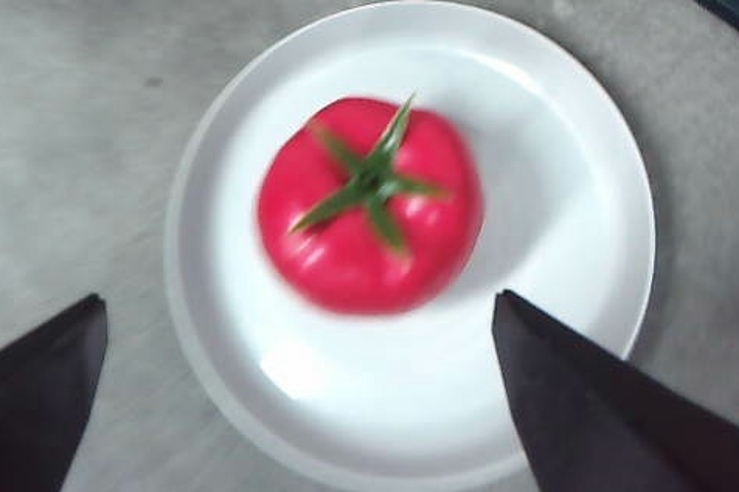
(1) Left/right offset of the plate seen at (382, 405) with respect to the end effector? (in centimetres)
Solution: 3.1 centimetres right
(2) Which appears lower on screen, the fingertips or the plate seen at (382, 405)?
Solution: the plate seen at (382, 405)
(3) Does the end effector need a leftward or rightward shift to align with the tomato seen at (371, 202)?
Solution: right
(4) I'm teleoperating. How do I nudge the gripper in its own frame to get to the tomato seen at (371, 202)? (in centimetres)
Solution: 2.3 centimetres right, 3.0 centimetres down and 10.7 centimetres forward
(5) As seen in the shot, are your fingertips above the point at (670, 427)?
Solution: yes
